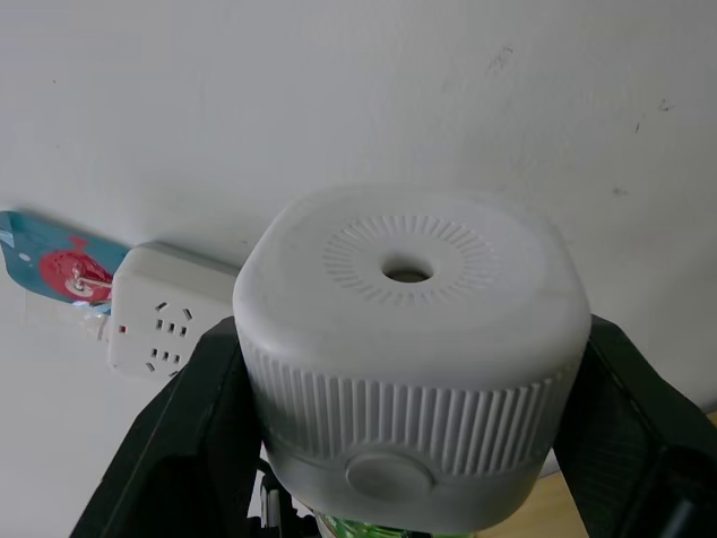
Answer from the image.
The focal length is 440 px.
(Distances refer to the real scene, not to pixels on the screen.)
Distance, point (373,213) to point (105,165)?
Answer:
Roughly 7.1 in.
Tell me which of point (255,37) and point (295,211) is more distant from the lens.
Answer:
Point (255,37) is further.
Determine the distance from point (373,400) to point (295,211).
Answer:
Roughly 1.7 in in a straight line.
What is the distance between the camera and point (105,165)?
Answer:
The camera is 8.3 in from point (105,165).
